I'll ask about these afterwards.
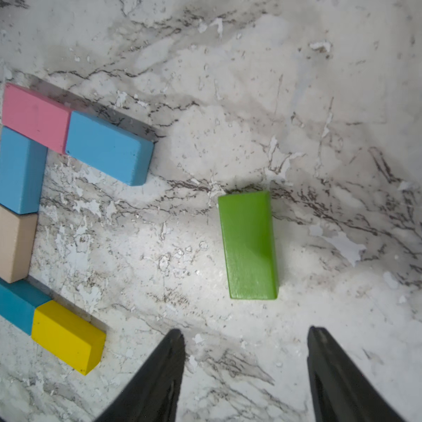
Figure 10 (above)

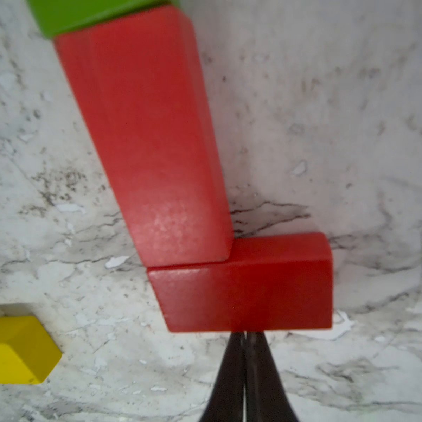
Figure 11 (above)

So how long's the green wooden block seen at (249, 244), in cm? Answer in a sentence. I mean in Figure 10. The true length of the green wooden block seen at (249, 244), not its pixel size, is 6.0 cm.
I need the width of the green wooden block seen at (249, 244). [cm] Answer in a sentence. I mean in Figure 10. The true width of the green wooden block seen at (249, 244) is 3.0 cm.
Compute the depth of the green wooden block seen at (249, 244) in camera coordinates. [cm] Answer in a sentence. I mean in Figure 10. Along the camera's viewing axis, the green wooden block seen at (249, 244) is 13.8 cm out.
